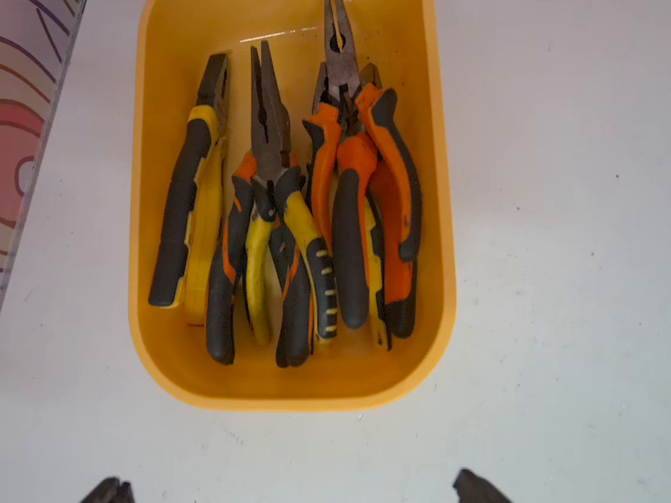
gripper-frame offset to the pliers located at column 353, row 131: 1.5 inches to the right, 2.1 inches up, 7.1 inches forward
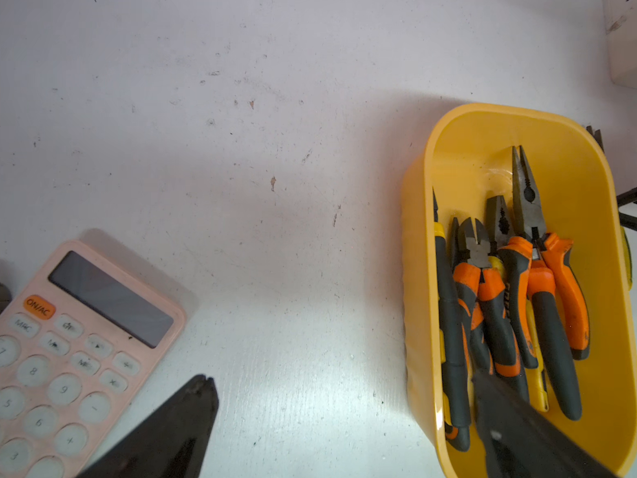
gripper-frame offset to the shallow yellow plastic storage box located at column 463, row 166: 4.5 inches to the right, 1.1 inches up, 7.5 inches forward
